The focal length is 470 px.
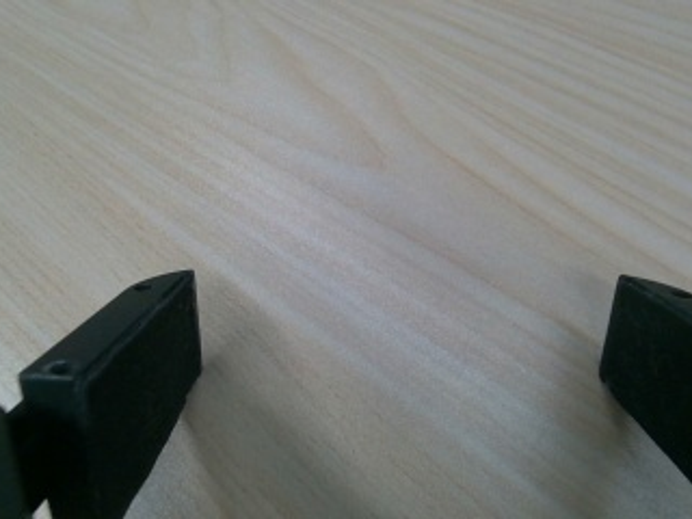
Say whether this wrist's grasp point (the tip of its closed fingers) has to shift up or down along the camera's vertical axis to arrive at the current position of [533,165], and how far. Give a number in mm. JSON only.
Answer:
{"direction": "up", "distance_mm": 32}

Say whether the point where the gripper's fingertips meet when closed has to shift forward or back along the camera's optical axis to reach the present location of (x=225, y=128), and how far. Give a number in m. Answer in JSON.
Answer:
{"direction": "forward", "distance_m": 0.022}

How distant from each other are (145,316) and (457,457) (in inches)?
2.55

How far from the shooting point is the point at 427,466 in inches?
3.64

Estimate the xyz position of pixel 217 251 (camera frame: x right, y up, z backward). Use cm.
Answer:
(-3.2, 0.2, -11.6)

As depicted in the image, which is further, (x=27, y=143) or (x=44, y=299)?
(x=27, y=143)

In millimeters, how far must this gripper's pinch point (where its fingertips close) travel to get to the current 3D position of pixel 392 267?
5

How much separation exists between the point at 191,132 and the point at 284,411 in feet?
0.271

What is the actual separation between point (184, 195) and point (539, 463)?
104 mm

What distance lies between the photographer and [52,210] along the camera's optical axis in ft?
0.402

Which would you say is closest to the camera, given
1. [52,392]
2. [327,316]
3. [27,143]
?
[52,392]

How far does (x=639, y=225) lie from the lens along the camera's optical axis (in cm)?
11.7

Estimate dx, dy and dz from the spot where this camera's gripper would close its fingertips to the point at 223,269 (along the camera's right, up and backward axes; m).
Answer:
(-0.040, 0.004, -0.001)

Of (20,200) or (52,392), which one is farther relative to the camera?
(20,200)

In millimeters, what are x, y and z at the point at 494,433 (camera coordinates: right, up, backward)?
(30, -35, -95)

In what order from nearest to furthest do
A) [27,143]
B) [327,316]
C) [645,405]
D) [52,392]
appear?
[52,392]
[645,405]
[327,316]
[27,143]

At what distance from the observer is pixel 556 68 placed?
14.4cm

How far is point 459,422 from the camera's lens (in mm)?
96

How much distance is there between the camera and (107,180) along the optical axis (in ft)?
0.416

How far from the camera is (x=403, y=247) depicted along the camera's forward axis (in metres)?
0.115

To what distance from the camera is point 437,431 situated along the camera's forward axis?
9.5 centimetres

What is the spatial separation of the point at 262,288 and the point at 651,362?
79 mm

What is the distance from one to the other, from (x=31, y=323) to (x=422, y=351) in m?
0.089

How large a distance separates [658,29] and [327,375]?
156 millimetres

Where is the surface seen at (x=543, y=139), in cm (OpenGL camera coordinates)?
(5.6, 3.4, -13.1)

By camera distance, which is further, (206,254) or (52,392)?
(206,254)

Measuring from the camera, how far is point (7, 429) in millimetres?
51
